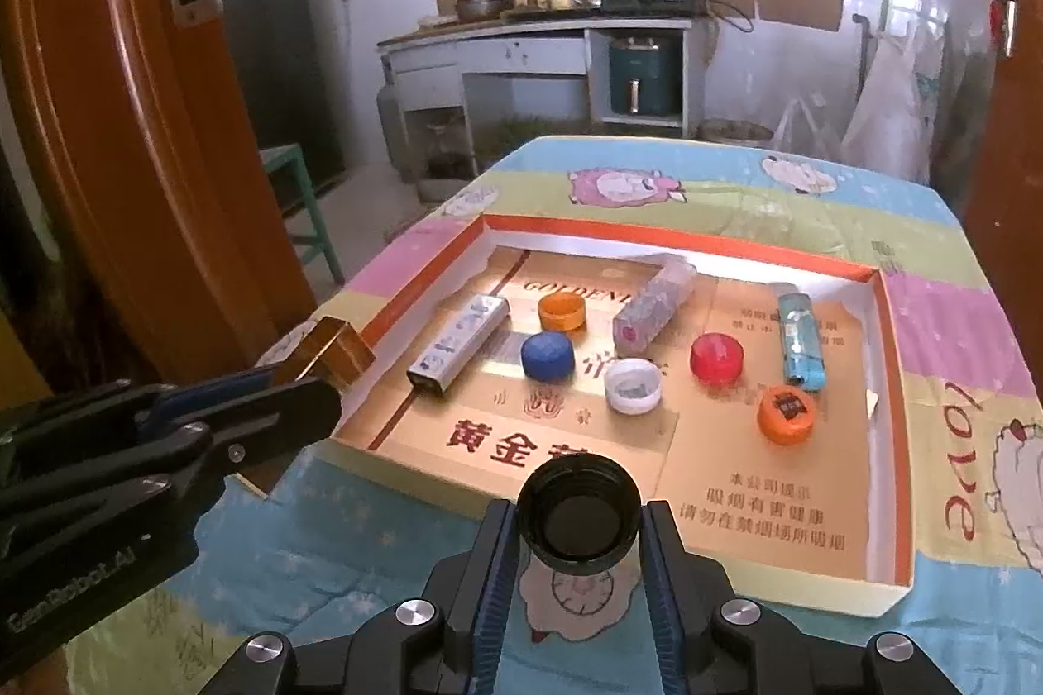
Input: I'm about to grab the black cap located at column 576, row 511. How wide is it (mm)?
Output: 30
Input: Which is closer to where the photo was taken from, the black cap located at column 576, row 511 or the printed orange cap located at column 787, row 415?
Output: black cap
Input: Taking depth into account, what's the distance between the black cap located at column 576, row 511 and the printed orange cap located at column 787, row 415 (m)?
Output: 0.151
